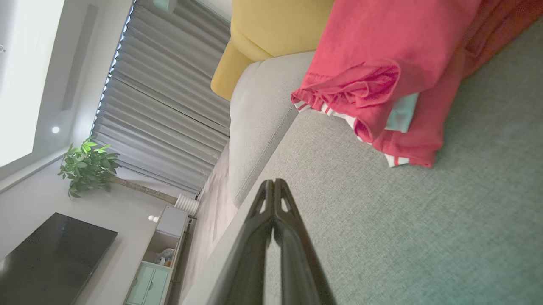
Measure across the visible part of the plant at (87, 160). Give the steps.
Actual span ≈ 68.7 cm
Opposite edges: (83, 141), (93, 189)
Span in the image = √((93 - 83)² + (189 - 141)²) = 49 px
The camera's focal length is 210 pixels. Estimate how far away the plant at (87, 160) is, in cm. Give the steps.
Distance = focal length × actual span / span in the image = 210 × 68.7 / 49 = 294.4 cm
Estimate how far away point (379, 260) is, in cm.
13.7
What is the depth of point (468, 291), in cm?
9.6
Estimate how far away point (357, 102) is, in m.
0.142
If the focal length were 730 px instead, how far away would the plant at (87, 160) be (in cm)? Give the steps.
Distance = focal length × actual span / span in the image = 730 × 68.7 / 49 = 1023.5 cm
